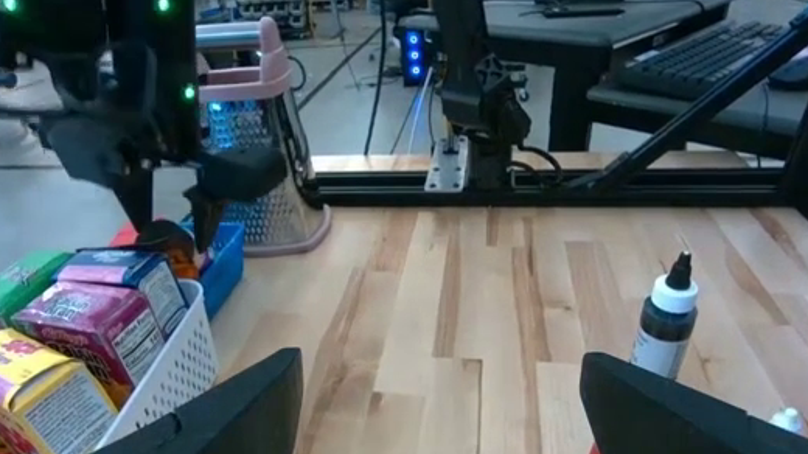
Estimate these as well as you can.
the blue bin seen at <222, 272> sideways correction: Left 7.4 inches.
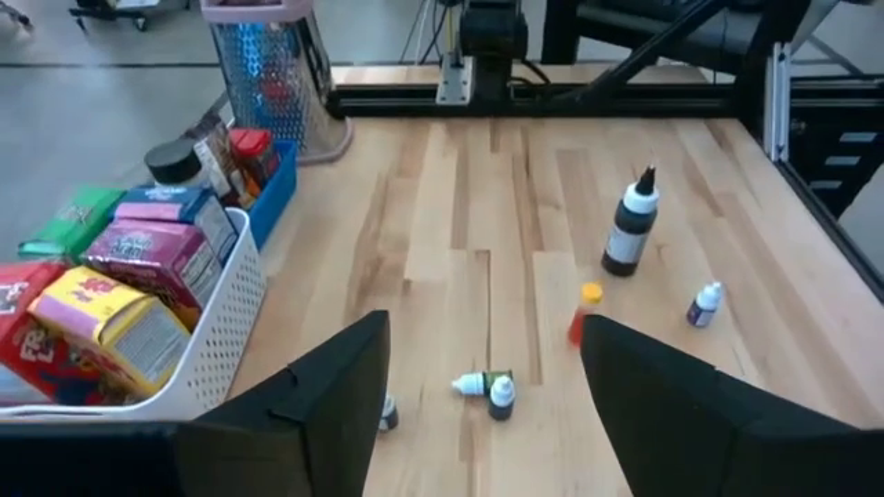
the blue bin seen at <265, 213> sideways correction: Left 8.1 inches.
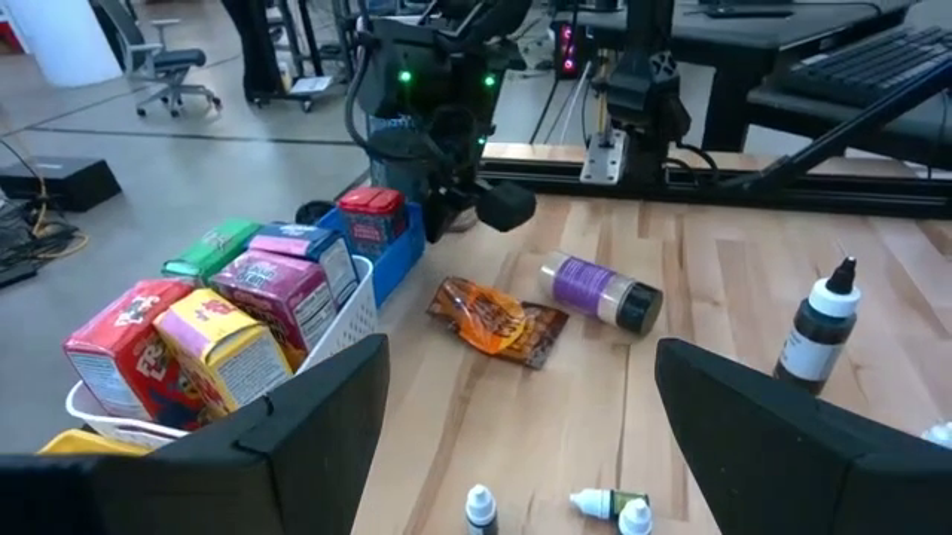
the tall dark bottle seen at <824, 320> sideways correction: Right 8.9 inches.
